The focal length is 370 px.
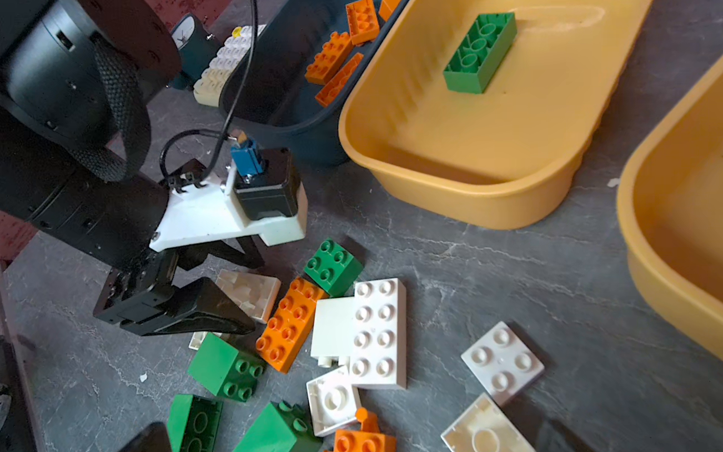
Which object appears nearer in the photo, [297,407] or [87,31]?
[87,31]

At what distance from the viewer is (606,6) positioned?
12.02 inches

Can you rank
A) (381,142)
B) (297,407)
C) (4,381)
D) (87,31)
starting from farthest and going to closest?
(4,381) > (381,142) > (297,407) > (87,31)

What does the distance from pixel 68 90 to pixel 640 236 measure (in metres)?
0.255

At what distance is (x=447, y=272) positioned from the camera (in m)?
0.260

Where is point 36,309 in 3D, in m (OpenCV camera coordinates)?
(-0.422, 0.101, 0.464)

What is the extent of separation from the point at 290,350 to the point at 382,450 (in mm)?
97

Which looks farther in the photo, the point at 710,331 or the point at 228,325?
the point at 228,325

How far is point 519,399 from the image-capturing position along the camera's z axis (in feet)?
0.683

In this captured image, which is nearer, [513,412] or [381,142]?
[513,412]

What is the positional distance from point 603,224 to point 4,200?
0.333 metres

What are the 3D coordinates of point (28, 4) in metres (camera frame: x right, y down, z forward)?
(-0.135, -0.083, 0.147)

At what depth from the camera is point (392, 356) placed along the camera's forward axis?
0.747ft

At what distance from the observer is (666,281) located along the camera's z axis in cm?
15.1

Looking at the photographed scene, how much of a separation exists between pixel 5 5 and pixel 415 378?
10.34 inches

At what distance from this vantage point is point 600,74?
280 millimetres

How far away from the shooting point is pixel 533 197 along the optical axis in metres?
0.210

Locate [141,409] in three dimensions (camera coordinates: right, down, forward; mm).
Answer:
(-192, 150, 315)

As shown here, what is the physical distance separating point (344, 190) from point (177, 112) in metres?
0.356

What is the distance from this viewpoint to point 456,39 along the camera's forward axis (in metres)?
0.354

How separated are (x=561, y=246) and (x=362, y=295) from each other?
12.9 cm

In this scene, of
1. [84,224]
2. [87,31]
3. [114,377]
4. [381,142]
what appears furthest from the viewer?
[114,377]

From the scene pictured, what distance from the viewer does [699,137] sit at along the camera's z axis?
201 mm
